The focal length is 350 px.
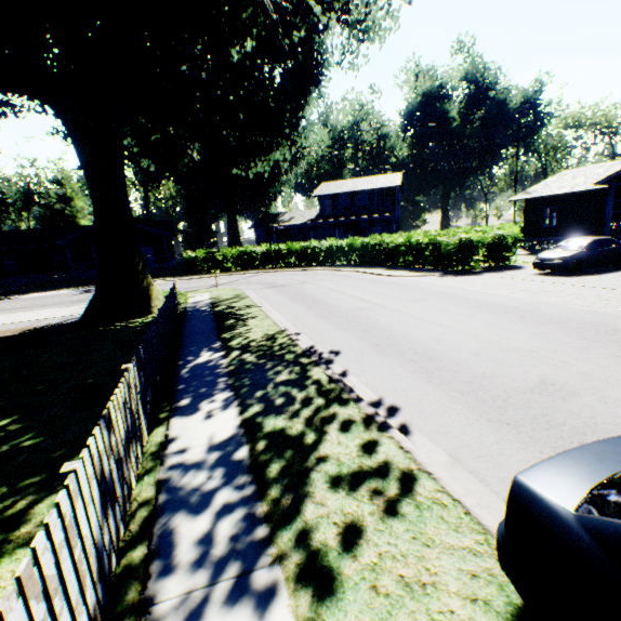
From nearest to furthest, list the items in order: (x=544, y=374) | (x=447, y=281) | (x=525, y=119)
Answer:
(x=544, y=374)
(x=447, y=281)
(x=525, y=119)

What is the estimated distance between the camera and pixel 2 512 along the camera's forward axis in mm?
4147

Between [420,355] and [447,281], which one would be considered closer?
[420,355]

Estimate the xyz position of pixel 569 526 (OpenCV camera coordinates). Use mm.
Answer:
(1543, 1289, 2068)

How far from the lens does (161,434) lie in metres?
5.41

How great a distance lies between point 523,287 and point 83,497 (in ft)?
53.1

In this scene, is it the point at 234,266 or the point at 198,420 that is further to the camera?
the point at 234,266

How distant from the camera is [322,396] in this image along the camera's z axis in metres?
6.26

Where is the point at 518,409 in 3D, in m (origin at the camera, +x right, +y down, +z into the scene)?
(3.30, 1.58, 5.52)

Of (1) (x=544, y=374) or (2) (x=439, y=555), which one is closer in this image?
(2) (x=439, y=555)

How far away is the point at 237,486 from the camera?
414 centimetres

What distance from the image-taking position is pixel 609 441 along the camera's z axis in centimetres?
279

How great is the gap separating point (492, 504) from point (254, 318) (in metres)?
10.2

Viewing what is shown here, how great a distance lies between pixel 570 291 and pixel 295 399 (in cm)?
1246

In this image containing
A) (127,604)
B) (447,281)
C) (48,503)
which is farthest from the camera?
(447,281)

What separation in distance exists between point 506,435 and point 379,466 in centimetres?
202

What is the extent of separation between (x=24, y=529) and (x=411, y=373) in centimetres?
639

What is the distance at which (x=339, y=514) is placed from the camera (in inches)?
142

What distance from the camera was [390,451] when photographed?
179 inches

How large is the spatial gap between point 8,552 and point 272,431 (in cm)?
316

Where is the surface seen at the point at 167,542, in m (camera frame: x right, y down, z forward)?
(-1.44, 2.32, 3.42)

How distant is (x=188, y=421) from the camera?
577cm

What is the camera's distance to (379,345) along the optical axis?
9.07 m
